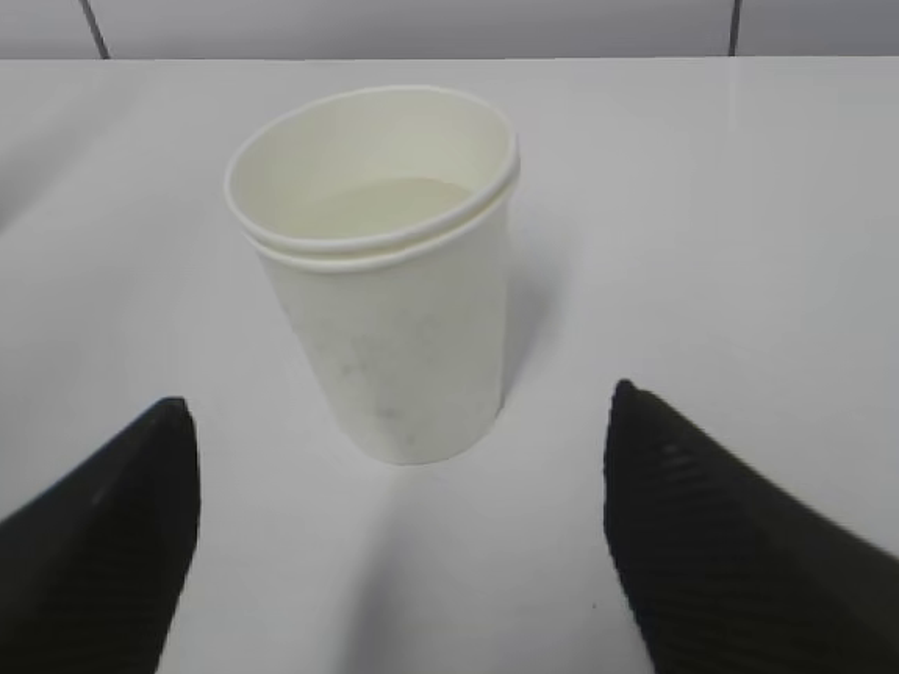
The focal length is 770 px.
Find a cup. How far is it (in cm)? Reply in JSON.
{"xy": [383, 269], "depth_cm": 16.9}
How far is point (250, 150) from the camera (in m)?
0.20
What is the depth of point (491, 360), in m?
0.21
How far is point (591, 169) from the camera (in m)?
0.34
